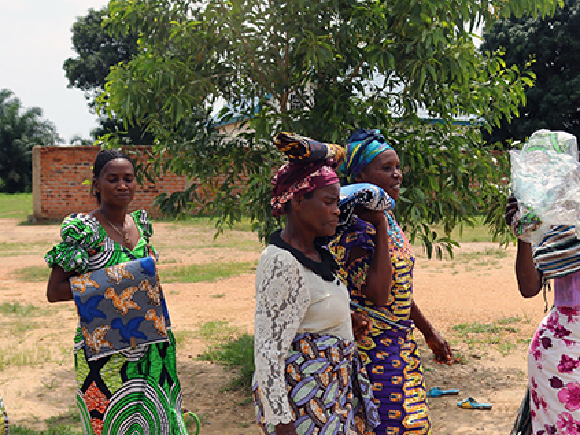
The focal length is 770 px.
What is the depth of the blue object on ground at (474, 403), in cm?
607.0
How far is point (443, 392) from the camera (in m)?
6.398
